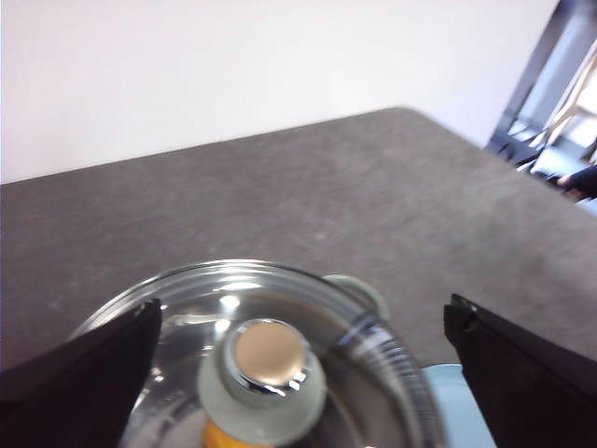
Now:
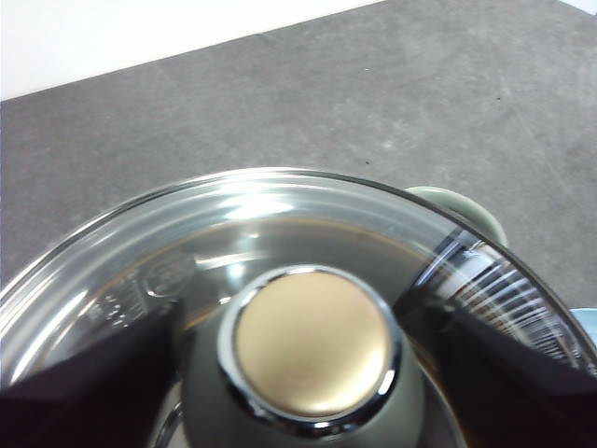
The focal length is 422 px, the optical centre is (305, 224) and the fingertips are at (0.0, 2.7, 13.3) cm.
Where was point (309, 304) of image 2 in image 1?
[268, 338]
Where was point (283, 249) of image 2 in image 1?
[249, 312]
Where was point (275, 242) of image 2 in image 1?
[244, 307]
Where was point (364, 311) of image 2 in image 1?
[295, 343]
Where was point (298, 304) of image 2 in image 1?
[263, 338]
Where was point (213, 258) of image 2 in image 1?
[201, 317]
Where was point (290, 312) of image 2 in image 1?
[258, 341]
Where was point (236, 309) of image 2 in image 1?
[233, 337]
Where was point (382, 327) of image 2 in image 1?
[303, 350]
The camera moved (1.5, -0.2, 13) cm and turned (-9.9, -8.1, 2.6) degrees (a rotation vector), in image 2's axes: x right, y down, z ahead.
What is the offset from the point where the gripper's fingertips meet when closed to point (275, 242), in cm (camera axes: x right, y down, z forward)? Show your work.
Match in image 1: (244, 307)
Lens distortion: small
Without the rotation = (244, 307) rotated by (9.9, 8.1, -2.6) degrees = (307, 234)
Disparity in x = 307 − 275 = 32 px
Pixels from centre = 307 − 305 = 2 px
Depth = (focal length × move right − pixels from centre × move ahead) ÷ disparity = (422 × 1.5 − 2 × 13) ÷ 32 = (633 − 26) ÷ 32 = 607 ÷ 32 = 19.0 cm
Right of the camera = (x − centre x) × depth ÷ focal length = (275 − 305) × 19.0 ÷ 422 = -1.4 cm
Down from the camera = (y − centre y) × depth ÷ focal length = (242 − 224) × 19.0 ÷ 422 = 0.8 cm
Offset = (right, down, depth) − fingertips = (-1.4, 0.8, 19.0) − (0.0, 2.7, 13.3) = (-1.4, -1.9, 5.7) cm
Between the fingers? no
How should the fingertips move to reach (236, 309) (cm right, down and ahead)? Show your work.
Match in image 1: (233, 337)
Lens distortion: small
Without the rotation = (233, 337) rotated by (9.9, 8.1, -2.6) degrees = (298, 262)
Disparity in x = 298 − 236 = 62 px
Pixels from centre = 298 − 305 = -7 px
Depth = (focal length × move right − pixels from centre × move ahead) ÷ disparity = (422 × 1.5 − (-7) × 13) ÷ 62 = (633 − (-91)) ÷ 62 = 724 ÷ 62 = 11.7 cm
Right of the camera = (x − centre x) × depth ÷ focal length = (236 − 305) × 11.7 ÷ 422 = -1.9 cm
Down from the camera = (y − centre y) × depth ÷ focal length = (309 − 224) × 11.7 ÷ 422 = 2.4 cm
Offset = (right, down, depth) − fingertips = (-1.9, 2.4, 11.7) − (0.0, 2.7, 13.3) = (-1.9, -0.3, -1.6) cm
Between the fingers? yes
